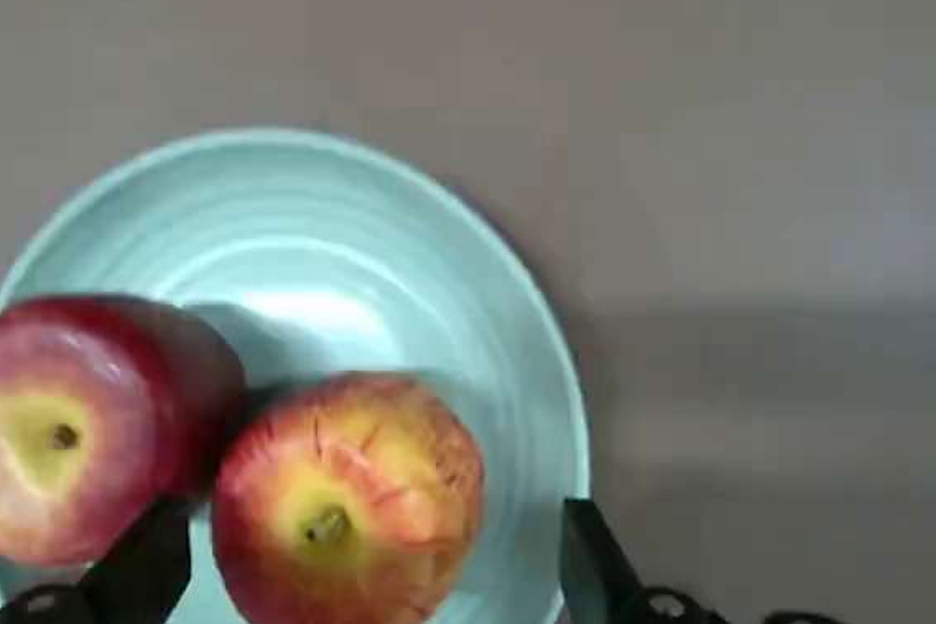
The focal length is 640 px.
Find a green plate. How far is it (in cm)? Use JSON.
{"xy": [328, 257], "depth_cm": 21.0}
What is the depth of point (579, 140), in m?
0.211
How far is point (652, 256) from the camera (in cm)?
20.7
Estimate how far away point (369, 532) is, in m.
0.150
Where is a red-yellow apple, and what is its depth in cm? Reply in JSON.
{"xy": [349, 498], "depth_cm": 15.0}
